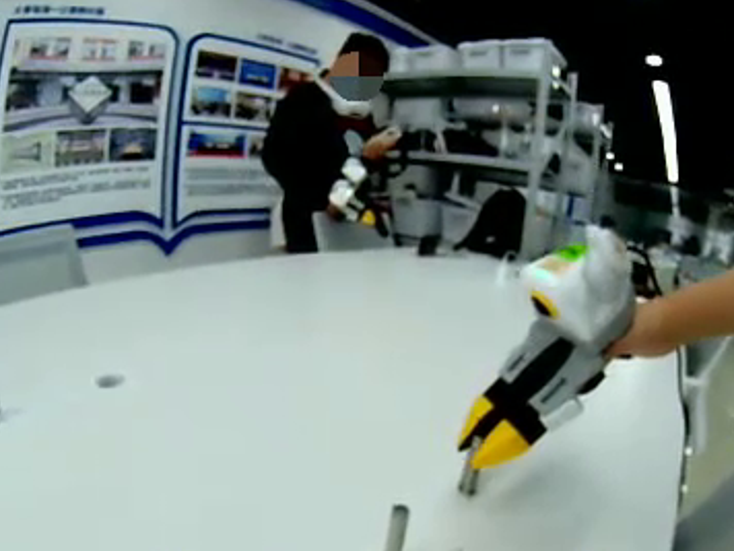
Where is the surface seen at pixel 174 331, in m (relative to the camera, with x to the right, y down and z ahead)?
(-0.318, 0.081, 0.669)

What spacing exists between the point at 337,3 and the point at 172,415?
315.5 cm

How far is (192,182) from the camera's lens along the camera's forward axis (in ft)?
7.574

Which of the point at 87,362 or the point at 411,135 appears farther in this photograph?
the point at 411,135

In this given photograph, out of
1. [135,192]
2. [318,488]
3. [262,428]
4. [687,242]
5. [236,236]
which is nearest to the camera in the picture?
[318,488]

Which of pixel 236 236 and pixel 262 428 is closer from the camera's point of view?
pixel 262 428

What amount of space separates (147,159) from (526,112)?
246.5 cm

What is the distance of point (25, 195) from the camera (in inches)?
62.20

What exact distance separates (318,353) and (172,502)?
0.350 meters

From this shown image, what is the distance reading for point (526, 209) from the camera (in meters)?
2.223

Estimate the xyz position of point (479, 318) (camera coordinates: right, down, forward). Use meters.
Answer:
(0.236, 0.087, 0.894)

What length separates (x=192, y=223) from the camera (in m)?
2.366

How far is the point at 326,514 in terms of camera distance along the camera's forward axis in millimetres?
298

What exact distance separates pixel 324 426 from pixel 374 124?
1651 millimetres

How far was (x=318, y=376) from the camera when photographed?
546 millimetres

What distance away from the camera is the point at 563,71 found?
2.411m

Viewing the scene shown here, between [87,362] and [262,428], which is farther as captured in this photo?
[87,362]

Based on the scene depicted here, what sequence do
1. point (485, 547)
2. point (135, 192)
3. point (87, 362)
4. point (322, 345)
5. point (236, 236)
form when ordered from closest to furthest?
point (485, 547) < point (87, 362) < point (322, 345) < point (135, 192) < point (236, 236)

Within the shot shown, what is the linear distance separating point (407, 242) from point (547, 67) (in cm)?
142.1

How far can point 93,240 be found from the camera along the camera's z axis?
1918 millimetres

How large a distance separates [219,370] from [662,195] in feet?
18.113

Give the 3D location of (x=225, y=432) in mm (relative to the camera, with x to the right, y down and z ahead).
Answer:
(-142, 151, 398)

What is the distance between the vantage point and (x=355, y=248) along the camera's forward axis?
1728mm
